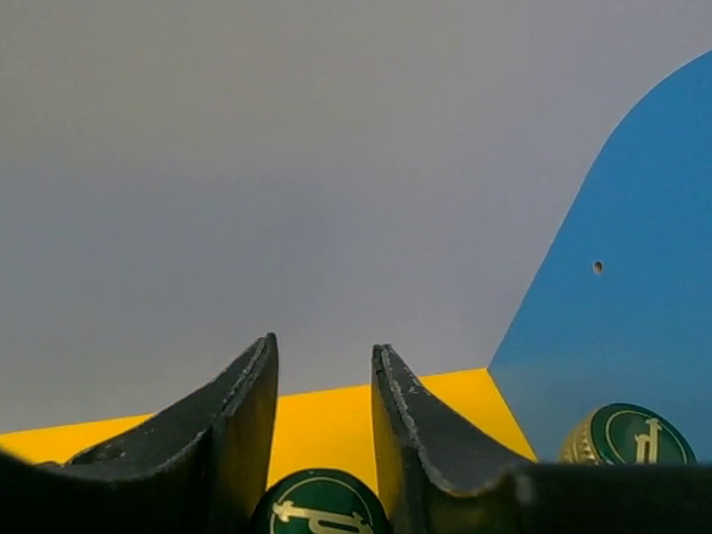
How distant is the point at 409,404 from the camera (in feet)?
0.32

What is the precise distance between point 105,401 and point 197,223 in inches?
4.92

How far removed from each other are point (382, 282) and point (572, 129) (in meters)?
0.12

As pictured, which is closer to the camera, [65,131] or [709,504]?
[709,504]

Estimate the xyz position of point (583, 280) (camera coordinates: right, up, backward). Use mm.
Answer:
(119, -7, -296)

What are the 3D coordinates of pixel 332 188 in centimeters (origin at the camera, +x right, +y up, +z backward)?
(-1.0, 3.4, -24.5)

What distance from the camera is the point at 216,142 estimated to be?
0.702 feet

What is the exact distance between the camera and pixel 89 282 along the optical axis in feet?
0.79

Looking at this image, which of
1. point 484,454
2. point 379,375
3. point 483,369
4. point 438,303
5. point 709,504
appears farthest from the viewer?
point 483,369

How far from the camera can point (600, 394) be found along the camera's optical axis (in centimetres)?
28.8

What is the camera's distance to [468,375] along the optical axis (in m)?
0.38

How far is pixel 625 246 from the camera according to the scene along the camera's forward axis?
26.8 cm

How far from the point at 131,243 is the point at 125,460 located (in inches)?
7.01

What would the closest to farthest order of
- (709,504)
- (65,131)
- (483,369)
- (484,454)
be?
(709,504)
(484,454)
(65,131)
(483,369)

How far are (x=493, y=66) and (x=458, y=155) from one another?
41mm

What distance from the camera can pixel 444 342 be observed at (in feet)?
1.15

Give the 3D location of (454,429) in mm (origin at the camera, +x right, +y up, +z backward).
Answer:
(15, -25, -87)

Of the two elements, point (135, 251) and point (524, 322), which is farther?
point (524, 322)

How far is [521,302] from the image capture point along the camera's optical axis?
0.35 m

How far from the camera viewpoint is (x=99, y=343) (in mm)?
264

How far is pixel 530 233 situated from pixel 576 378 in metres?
0.08

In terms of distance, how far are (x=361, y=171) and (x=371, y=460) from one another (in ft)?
0.54

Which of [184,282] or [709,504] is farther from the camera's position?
[184,282]
